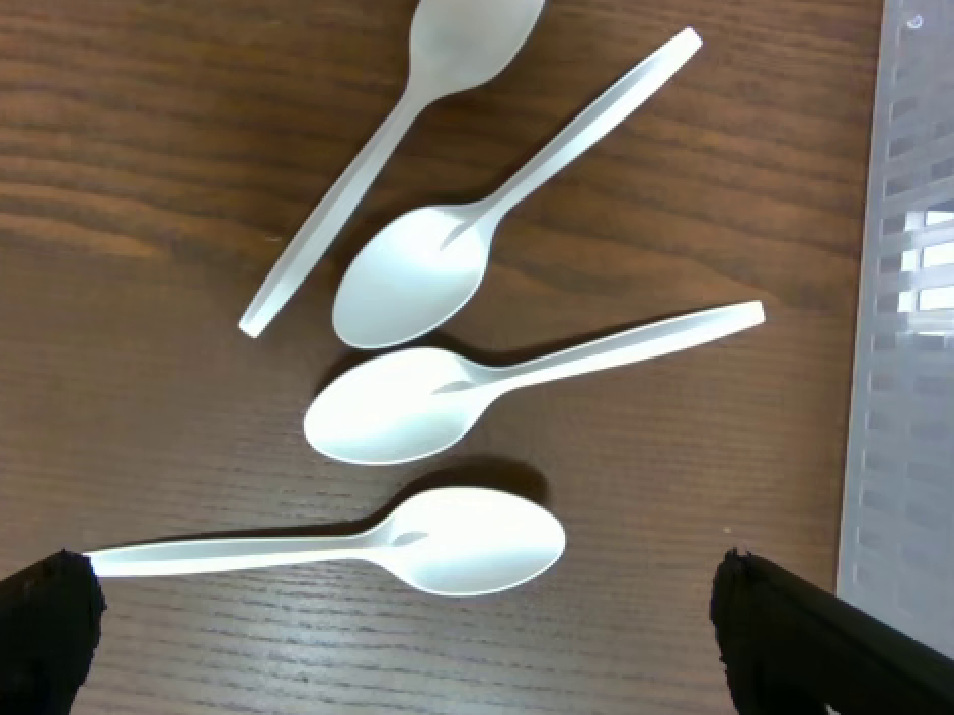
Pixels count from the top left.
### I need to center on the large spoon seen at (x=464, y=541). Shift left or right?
Right.

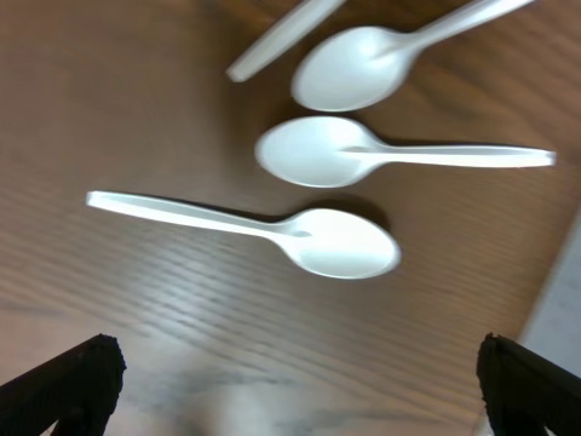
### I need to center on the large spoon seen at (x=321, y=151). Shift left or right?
Right.

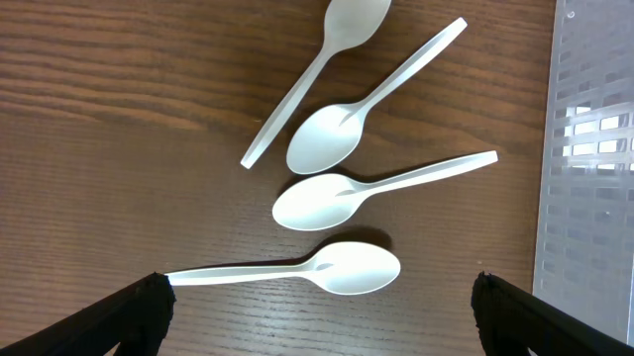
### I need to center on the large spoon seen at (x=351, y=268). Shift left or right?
Right.

